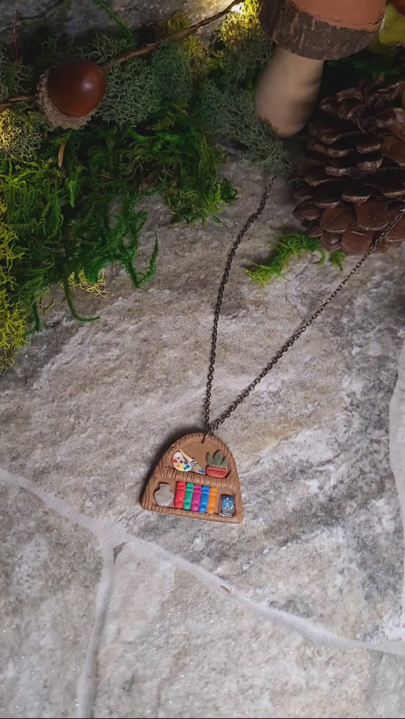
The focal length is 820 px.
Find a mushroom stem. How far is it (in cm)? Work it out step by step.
Pixel: (288, 91)
Edge pixels: (278, 136), (297, 54)
Apparent size = sqrt((297 - 278)**2 + (136 - 54)**2) = 84 px
Real size ~ 3.3 cm
Distance = focal length * real size / apparent size = 820 * 3.3 / 84 = 32.2 cm
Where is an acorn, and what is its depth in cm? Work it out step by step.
Pixel: (71, 93)
Edge pixels: (49, 121), (93, 63)
Apparent size = sqrt((93 - 49)**2 + (121 - 63)**2) = 73 px
Real size ~ 2.6 cm
Distance = focal length * real size / apparent size = 820 * 2.6 / 73 = 29.2 cm
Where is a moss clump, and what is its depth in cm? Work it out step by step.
Pixel: (290, 251)
Edge pixels: (246, 270), (341, 250)
Apparent size = sqrt((341 - 246)**2 + (270 - 250)**2) = 97 px
Real size ~ 3.9 cm
Distance = focal length * real size / apparent size = 820 * 3.9 / 97 = 33.0 cm
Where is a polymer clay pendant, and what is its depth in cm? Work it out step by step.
Pixel: (196, 482)
Edge pixels: (151, 476), (240, 487)
Apparent size = sqrt((240 - 151)**2 + (487 - 476)**2) = 90 px
Real size ~ 3.4 cm
Distance = focal length * real size / apparent size = 820 * 3.4 / 90 = 31.0 cm
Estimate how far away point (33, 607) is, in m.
0.304
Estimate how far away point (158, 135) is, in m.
0.316
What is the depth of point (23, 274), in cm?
31.6
